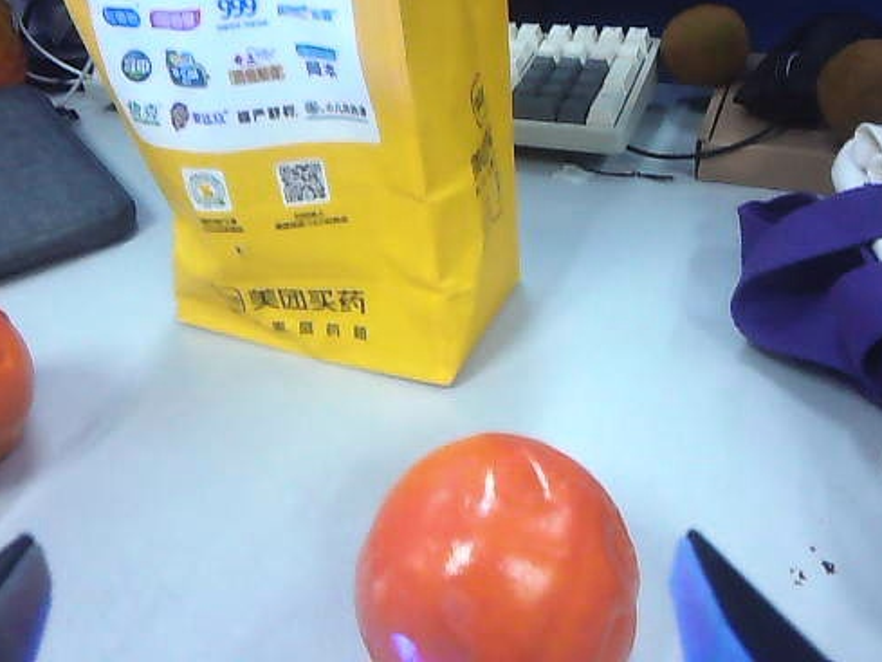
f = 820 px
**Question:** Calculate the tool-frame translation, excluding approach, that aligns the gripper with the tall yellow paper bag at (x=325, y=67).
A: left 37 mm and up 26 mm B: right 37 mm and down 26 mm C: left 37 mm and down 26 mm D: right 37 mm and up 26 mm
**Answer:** C

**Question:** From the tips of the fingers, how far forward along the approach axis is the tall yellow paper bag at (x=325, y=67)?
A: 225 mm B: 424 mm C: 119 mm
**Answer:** A

